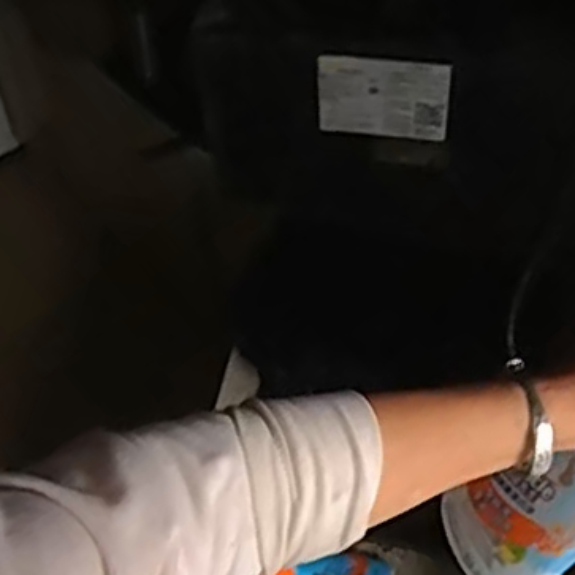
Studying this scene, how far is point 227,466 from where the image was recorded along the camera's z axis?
14.56 inches

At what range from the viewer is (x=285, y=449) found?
0.387 meters

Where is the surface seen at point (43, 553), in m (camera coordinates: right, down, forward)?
(-0.076, 0.082, 0.285)

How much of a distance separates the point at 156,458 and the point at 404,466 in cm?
11.6

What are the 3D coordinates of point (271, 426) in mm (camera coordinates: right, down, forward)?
(-7, 59, 391)

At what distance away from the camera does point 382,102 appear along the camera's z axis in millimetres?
818

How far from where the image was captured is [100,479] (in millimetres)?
336

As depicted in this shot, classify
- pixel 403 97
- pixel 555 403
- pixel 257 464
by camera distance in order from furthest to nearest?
pixel 403 97
pixel 555 403
pixel 257 464

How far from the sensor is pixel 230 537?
1.225 feet

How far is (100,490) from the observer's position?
0.330 meters

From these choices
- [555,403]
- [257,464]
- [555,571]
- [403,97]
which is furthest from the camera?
[403,97]

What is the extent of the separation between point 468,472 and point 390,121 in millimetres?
461

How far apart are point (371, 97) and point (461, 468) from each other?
0.458m

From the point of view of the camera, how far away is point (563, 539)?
0.528 meters

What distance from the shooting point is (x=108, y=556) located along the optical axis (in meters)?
0.304

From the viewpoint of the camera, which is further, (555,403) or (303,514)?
(555,403)

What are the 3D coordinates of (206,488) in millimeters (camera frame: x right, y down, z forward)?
(-32, 80, 365)

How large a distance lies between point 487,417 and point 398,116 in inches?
17.81

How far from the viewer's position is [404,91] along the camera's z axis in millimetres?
808

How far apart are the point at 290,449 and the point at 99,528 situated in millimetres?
103

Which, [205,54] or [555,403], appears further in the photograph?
[205,54]

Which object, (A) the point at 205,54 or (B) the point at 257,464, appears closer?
(B) the point at 257,464

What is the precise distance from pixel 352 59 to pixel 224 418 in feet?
1.547
